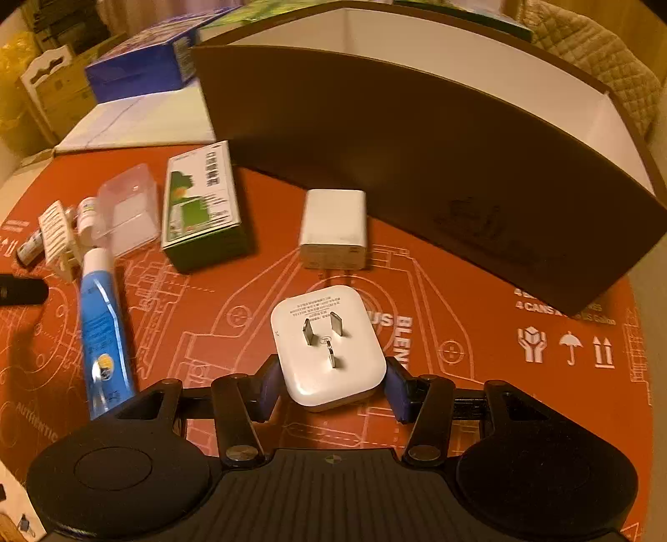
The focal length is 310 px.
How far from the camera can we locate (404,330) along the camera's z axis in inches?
7.17

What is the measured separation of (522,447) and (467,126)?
14.1cm

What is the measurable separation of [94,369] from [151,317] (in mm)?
57

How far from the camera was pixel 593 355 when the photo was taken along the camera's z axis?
0.539ft

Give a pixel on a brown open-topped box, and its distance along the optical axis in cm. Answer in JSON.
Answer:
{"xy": [417, 137], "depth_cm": 15.3}

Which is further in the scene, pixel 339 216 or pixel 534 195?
pixel 339 216

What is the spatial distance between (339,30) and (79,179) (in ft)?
1.25

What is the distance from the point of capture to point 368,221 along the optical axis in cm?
22.6

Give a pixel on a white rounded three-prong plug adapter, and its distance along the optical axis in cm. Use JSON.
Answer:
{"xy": [329, 346], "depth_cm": 12.9}

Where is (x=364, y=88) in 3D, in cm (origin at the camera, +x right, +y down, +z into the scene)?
(1.7, -10.8, 14.3)

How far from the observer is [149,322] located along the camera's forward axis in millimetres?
186

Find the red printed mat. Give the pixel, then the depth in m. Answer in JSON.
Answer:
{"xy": [479, 375], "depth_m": 0.165}

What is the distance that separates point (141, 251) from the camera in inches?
8.54

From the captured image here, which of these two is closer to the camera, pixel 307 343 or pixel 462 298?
pixel 307 343

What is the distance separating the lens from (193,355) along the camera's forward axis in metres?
0.17

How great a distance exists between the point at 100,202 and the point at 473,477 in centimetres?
31.6

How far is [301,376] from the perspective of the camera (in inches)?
4.91

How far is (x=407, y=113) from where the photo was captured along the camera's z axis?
0.468 ft

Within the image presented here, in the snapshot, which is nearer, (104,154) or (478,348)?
(478,348)

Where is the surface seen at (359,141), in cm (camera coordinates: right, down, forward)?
(1.7, -9.1, 17.7)
